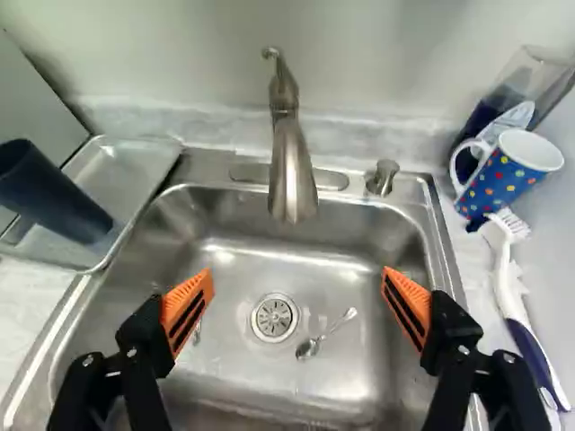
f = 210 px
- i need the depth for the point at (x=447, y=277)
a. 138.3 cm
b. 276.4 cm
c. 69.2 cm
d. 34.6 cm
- d. 34.6 cm
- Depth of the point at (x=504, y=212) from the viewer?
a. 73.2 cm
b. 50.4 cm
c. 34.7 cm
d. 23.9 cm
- c. 34.7 cm
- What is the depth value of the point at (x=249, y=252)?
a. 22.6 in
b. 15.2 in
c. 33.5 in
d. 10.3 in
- a. 22.6 in
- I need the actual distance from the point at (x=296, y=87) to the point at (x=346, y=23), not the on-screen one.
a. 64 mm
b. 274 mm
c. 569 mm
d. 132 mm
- d. 132 mm
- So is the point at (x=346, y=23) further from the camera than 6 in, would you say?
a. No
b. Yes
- b. Yes
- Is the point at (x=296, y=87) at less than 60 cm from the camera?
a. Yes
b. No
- a. Yes
